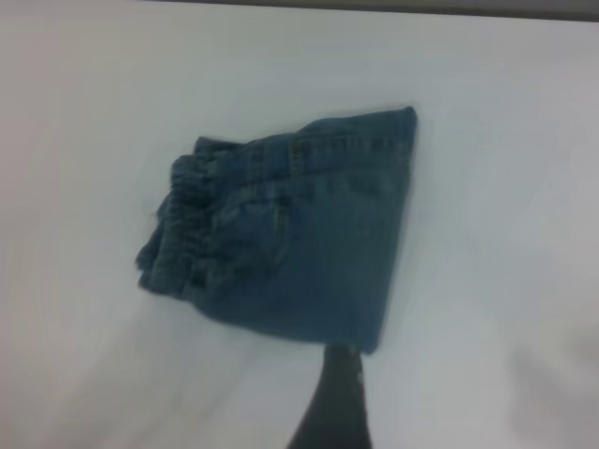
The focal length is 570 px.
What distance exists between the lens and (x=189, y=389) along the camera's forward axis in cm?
58.3

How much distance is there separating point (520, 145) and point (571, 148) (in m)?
0.041

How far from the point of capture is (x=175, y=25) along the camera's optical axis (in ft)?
2.221

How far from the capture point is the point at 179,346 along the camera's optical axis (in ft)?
1.956

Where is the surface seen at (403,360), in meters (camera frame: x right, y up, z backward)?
(0.099, -0.118, -0.515)

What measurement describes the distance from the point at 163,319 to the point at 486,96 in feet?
1.293

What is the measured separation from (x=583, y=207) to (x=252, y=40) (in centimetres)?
38.0

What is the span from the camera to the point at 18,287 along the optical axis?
68.6 centimetres

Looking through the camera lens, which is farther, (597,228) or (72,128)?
(72,128)

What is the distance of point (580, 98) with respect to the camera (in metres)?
0.505

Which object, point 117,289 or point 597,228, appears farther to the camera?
point 117,289

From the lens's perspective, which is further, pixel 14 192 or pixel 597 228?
pixel 14 192

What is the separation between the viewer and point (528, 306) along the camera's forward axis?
1.602 feet

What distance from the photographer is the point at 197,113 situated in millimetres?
641

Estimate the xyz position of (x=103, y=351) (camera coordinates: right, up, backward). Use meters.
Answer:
(-0.209, -0.134, -0.628)

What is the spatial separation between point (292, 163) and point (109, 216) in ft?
0.776

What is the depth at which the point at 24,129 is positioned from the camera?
73.0cm

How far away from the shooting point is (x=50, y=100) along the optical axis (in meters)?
0.725

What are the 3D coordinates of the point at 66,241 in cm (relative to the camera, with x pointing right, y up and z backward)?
(-26.7, -1.4, -67.2)

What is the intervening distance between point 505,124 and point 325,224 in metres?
0.187

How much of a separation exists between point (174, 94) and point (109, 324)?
269 millimetres
